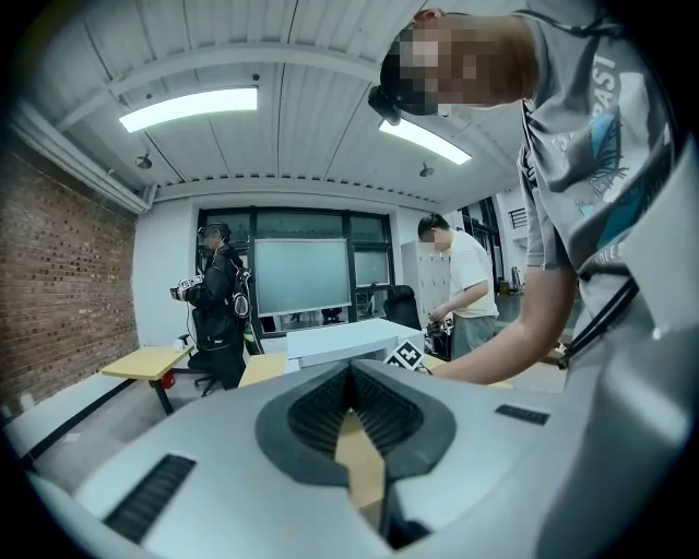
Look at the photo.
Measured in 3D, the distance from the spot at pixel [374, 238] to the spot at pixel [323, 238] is 1.09 metres.
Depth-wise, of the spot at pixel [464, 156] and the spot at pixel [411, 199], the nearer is the spot at pixel [464, 156].
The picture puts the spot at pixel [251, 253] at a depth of 2.46 metres.
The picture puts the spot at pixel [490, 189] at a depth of 2.25 metres.
